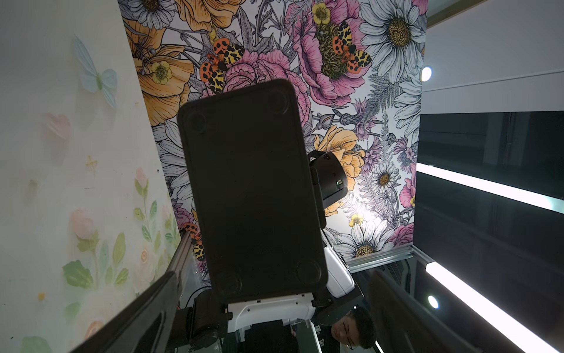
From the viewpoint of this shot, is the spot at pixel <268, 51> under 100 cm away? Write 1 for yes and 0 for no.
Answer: 1
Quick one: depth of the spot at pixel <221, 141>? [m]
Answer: 0.095 m
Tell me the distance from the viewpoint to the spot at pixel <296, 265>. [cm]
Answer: 10.6 cm
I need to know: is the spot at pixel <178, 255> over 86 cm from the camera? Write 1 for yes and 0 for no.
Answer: 0
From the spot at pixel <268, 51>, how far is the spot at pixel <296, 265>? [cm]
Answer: 64.7 cm
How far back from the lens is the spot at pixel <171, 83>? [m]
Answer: 0.582 m
